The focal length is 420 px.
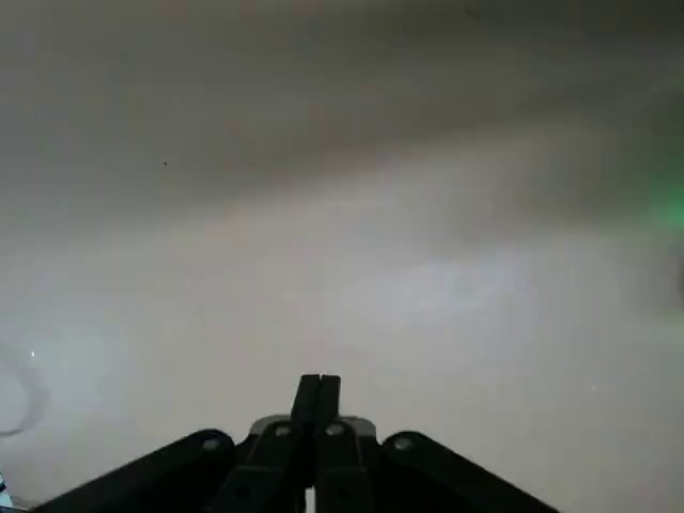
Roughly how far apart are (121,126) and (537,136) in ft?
1.613

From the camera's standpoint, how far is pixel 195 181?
481 millimetres

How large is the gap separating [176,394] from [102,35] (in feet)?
1.387

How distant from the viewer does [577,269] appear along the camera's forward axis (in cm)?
53.9

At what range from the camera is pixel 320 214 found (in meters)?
0.499

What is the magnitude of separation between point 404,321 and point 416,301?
0.029m

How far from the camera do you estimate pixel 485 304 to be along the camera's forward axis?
53.4 centimetres

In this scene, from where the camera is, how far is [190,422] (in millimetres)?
522

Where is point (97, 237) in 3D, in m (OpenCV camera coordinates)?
(-0.286, -0.029, 0.479)

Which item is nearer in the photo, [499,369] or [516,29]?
[516,29]

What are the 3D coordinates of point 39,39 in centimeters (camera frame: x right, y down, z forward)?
(-32.9, -24.2, 44.5)

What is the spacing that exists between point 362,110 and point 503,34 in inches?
7.53

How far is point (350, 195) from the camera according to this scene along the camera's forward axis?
1.636 feet

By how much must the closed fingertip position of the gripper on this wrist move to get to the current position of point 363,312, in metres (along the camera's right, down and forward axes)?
(0.033, 0.012, 0.365)

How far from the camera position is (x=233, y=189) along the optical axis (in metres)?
0.486

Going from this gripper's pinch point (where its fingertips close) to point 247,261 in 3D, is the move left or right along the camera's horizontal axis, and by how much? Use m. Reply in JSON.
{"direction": "left", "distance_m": 0.108}

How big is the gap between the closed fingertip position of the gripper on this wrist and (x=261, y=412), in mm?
409

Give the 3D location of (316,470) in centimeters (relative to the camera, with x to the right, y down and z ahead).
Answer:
(-0.6, 4.4, 8.7)

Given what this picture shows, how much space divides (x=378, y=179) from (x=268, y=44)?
0.197 meters

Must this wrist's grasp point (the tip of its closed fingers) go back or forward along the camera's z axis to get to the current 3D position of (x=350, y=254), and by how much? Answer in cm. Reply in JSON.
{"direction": "forward", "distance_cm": 35.3}

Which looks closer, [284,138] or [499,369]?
[284,138]

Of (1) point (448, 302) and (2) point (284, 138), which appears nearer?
(2) point (284, 138)

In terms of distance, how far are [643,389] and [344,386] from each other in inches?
16.52

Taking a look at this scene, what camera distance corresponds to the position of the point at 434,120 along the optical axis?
495mm

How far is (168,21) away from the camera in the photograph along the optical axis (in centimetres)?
45.4
